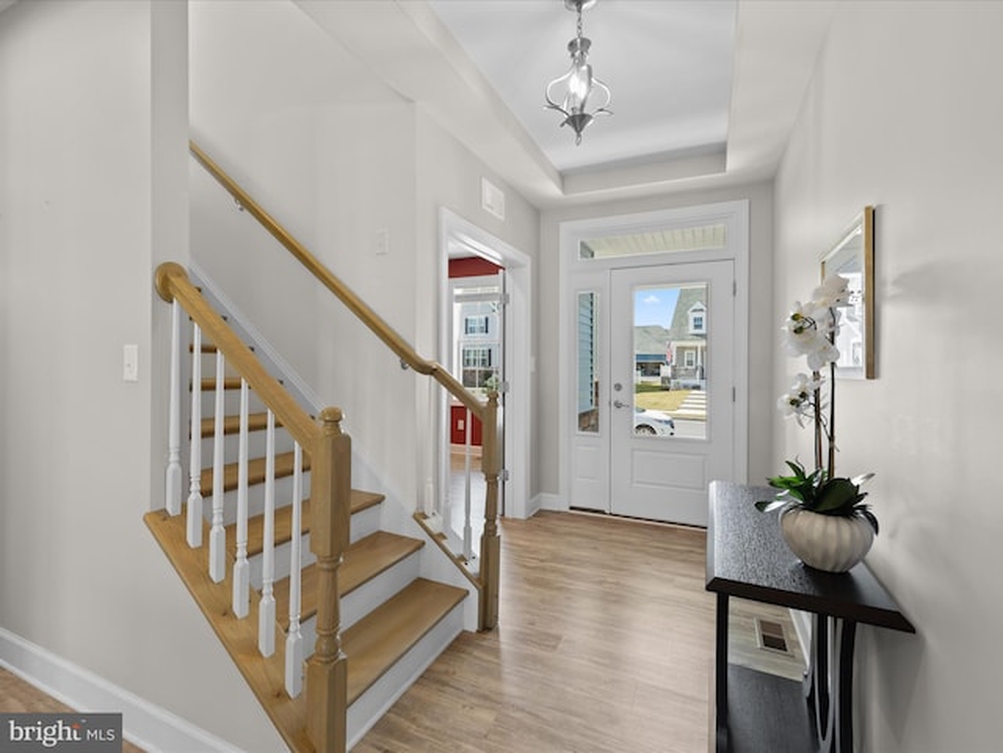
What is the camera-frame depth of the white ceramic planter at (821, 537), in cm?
117.3
